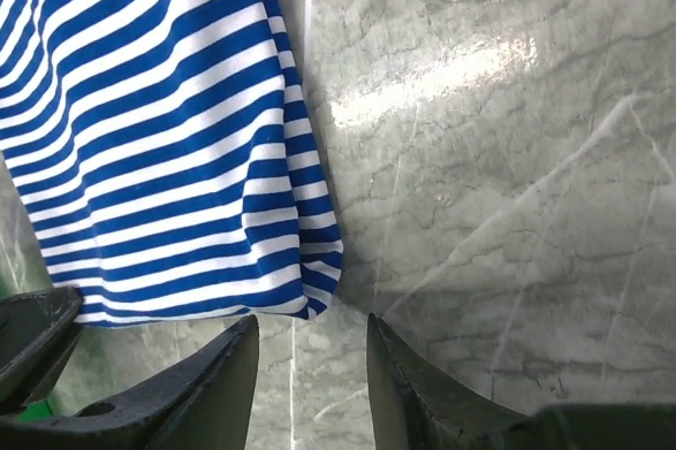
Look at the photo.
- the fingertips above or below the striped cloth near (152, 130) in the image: below
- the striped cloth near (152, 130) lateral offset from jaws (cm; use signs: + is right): -5
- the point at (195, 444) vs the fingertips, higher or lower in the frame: lower
